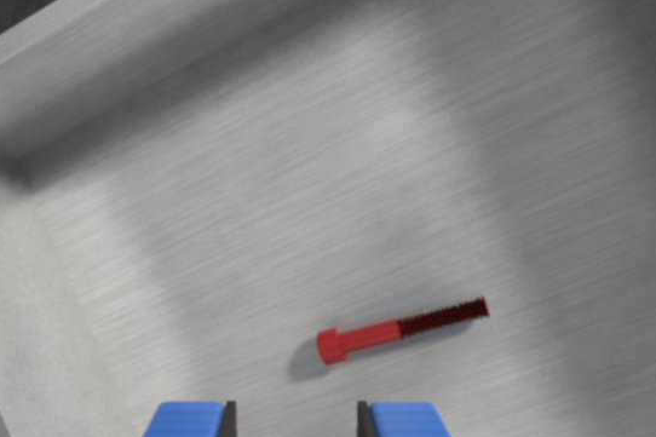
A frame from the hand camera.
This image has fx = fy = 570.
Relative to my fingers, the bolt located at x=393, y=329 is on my right.
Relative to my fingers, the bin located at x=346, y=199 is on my right.
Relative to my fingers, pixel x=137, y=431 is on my left.
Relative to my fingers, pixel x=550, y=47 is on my right.
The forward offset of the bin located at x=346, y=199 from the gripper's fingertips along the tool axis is 10 cm.
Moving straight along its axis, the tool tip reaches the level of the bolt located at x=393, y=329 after 8 cm.
